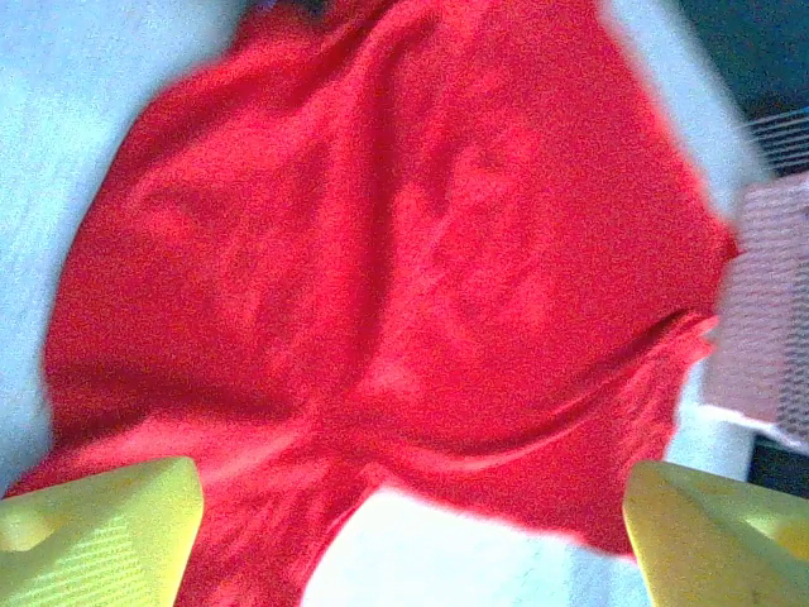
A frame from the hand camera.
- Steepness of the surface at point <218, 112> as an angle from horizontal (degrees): 4
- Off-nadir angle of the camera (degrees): 37
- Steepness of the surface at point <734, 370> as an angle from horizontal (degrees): 89
